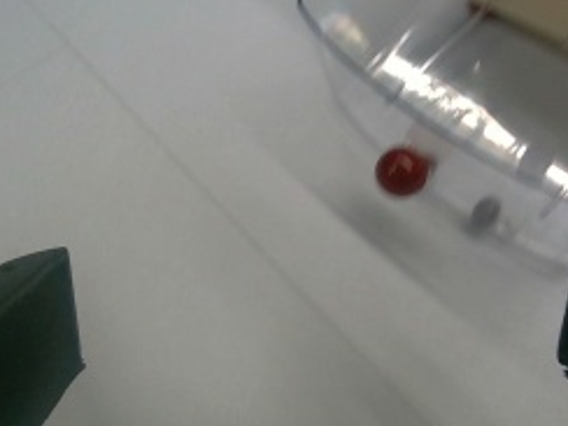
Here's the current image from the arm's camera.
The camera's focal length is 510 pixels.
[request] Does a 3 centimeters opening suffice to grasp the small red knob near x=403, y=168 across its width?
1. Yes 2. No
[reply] 1
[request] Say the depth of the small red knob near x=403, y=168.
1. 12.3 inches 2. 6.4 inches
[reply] 2
